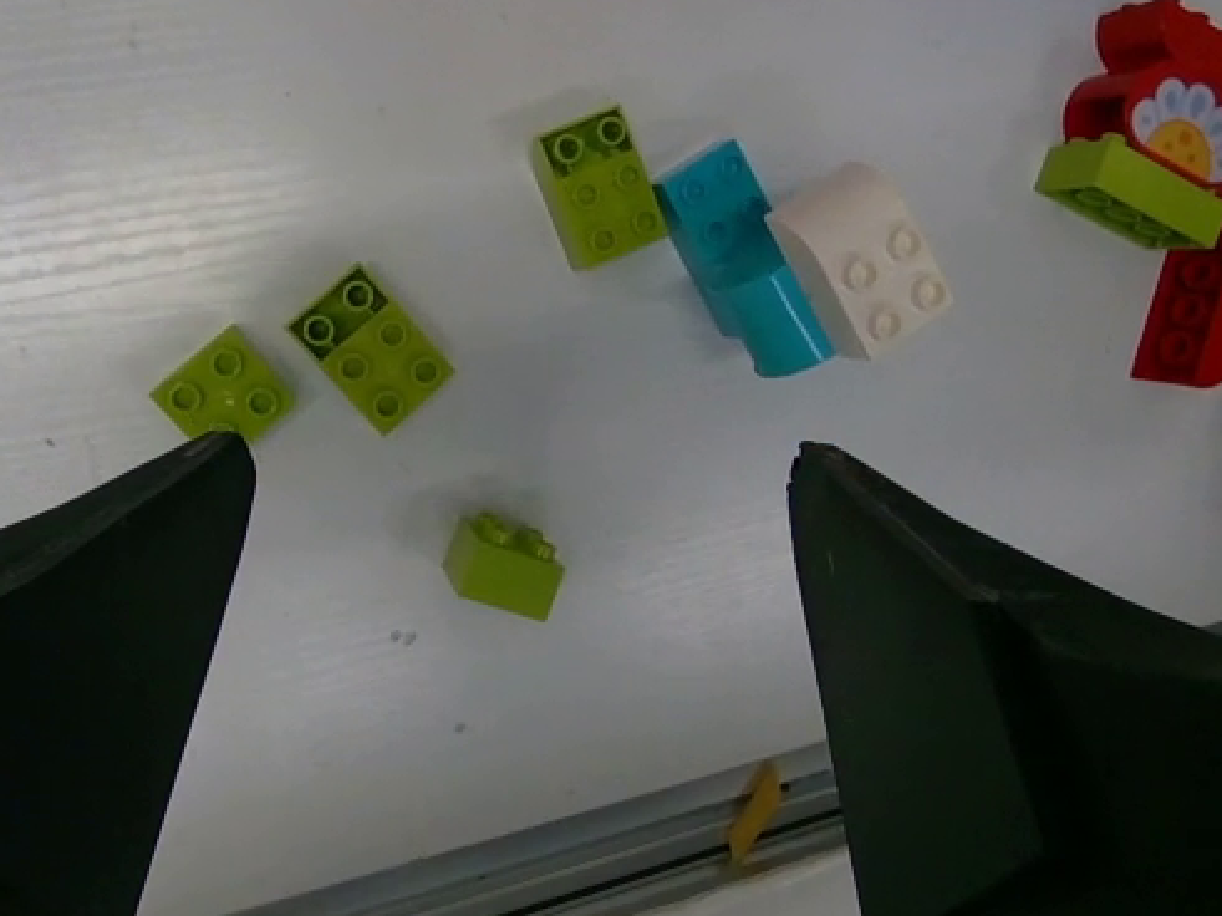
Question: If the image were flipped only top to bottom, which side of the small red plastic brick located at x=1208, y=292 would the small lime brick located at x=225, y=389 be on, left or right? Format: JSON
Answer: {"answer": "left"}

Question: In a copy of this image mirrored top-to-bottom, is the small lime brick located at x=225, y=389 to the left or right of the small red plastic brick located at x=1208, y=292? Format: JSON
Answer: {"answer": "left"}

